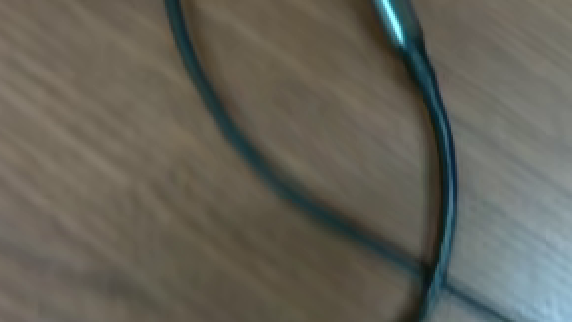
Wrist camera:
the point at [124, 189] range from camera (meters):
0.204
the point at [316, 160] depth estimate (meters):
0.197
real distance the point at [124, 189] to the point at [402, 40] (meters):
0.094
